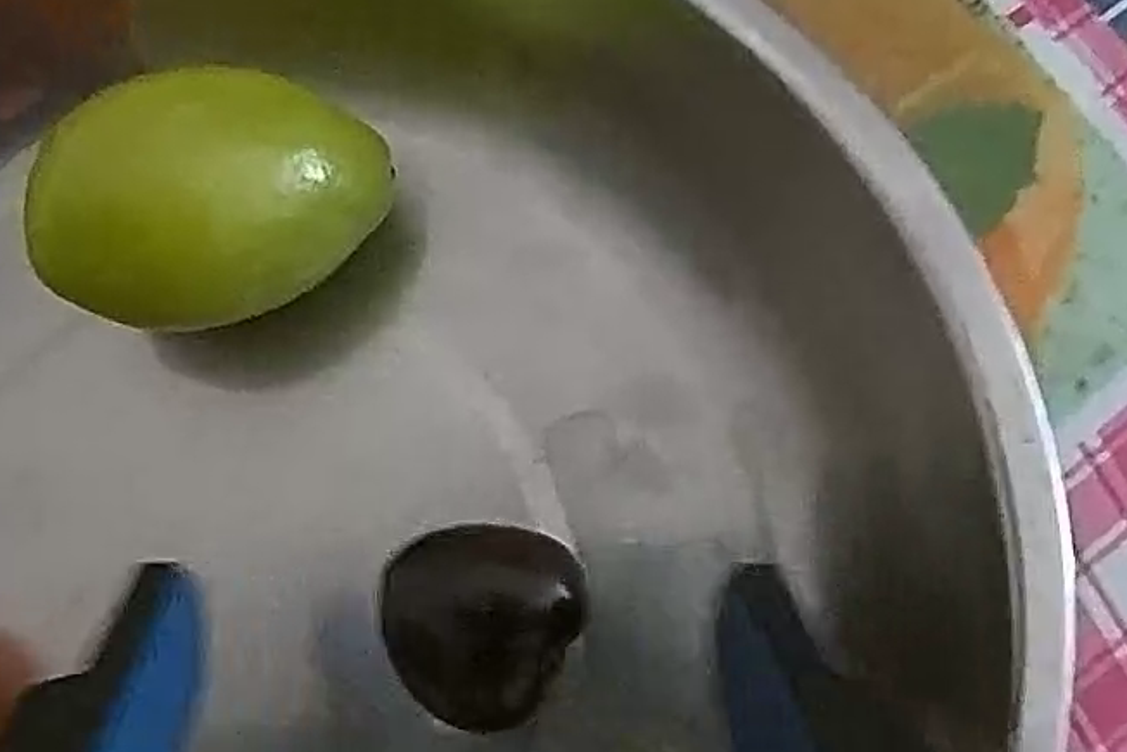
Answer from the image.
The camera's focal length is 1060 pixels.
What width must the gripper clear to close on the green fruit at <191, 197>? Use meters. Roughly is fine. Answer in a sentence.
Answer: The breadth of the green fruit at <191, 197> is about 0.04m.
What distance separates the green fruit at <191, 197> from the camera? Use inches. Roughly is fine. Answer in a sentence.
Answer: The green fruit at <191, 197> sits 6in from the camera.
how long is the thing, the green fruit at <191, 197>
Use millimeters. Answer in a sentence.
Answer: Physically, the green fruit at <191, 197> is about 54mm in length.
